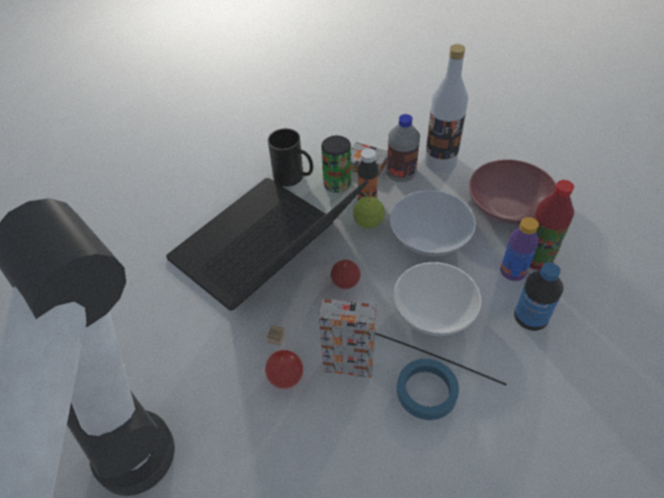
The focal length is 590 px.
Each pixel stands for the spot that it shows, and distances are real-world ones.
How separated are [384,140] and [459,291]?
0.485 metres

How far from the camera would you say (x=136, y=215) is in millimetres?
1330

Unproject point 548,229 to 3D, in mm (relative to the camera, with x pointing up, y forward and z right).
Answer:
(36, 1108, 399)

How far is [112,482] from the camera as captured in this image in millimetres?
916

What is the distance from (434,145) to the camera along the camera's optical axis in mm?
1334

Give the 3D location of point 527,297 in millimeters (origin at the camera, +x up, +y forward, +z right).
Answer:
(-86, 1060, 345)

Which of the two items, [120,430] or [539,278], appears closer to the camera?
[120,430]

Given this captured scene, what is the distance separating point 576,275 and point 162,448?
2.774 feet

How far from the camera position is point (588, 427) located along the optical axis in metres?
0.995

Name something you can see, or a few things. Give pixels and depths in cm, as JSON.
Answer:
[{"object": "mug", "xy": [289, 158], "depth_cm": 130.7}, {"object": "bowl", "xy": [437, 298], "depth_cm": 115.8}, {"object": "bottle", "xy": [520, 250], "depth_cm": 111.3}]

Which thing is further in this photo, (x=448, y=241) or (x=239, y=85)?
(x=239, y=85)

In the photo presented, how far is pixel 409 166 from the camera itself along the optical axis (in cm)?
133.4

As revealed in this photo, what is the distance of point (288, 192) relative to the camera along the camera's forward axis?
1.345 meters

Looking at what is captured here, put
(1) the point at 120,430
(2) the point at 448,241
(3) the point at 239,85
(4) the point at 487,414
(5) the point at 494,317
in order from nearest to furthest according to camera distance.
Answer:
(1) the point at 120,430
(4) the point at 487,414
(5) the point at 494,317
(2) the point at 448,241
(3) the point at 239,85

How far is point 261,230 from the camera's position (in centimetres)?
127.2

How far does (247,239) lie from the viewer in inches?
49.49

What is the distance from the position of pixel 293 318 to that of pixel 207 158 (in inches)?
20.76

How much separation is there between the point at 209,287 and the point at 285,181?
0.327m
